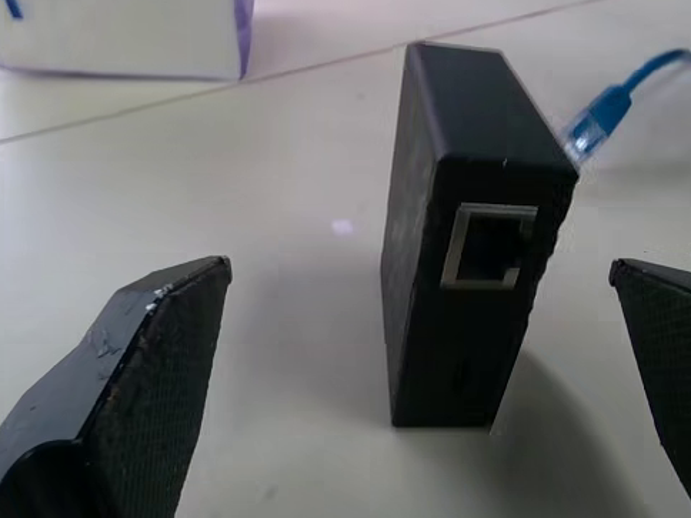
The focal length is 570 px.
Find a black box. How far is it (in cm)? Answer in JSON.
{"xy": [481, 183], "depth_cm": 7.7}
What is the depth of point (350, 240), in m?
0.150
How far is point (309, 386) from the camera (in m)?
0.114
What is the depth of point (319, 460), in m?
0.102
